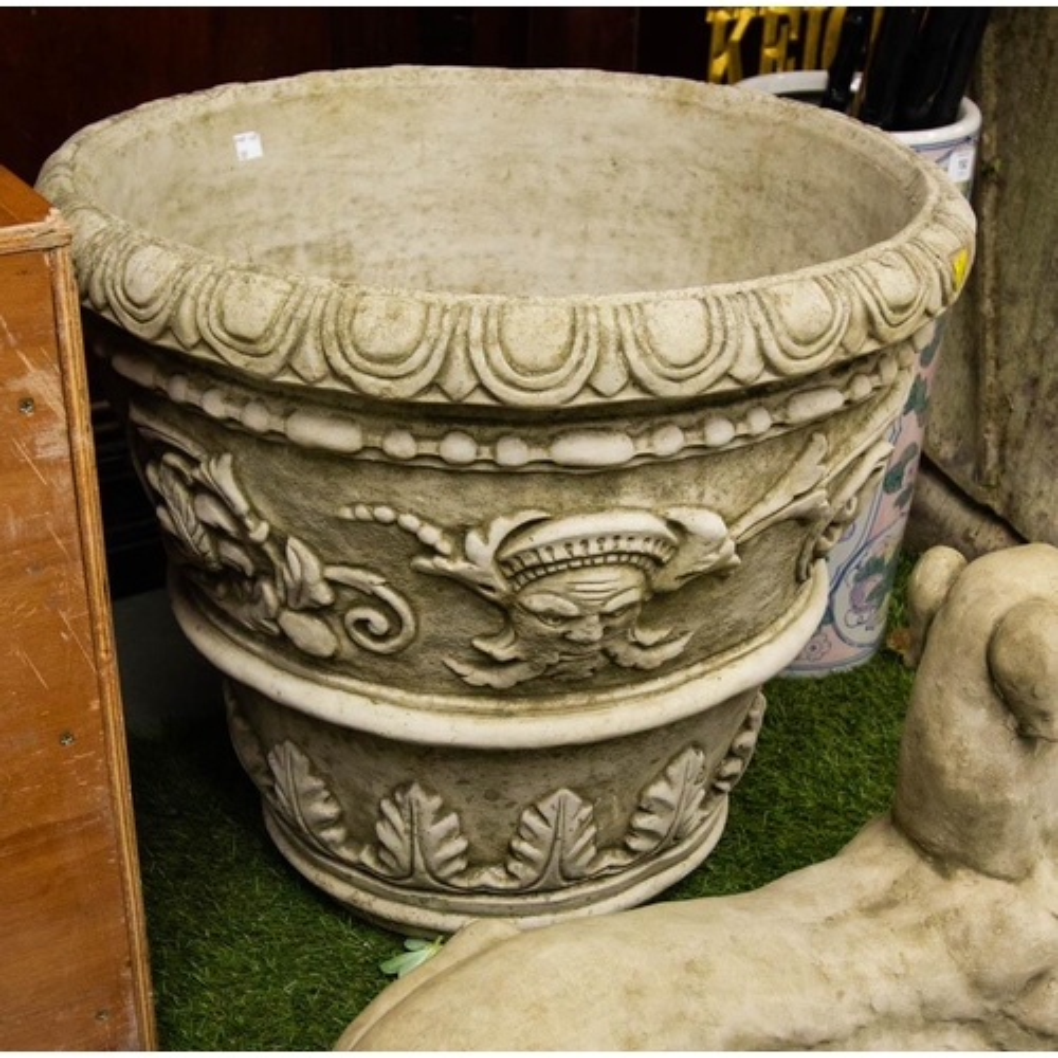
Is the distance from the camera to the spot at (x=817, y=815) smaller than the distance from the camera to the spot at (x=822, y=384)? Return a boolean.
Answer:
False
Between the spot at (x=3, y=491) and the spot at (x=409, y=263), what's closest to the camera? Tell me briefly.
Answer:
Closer: the spot at (x=3, y=491)
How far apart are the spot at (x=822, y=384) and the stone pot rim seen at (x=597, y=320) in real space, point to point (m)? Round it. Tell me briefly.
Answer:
My estimate is 0.2 m.
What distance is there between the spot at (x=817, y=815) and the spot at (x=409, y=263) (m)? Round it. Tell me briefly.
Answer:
Around 0.6 m.
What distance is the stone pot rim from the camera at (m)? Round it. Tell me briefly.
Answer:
About 1.7 m.
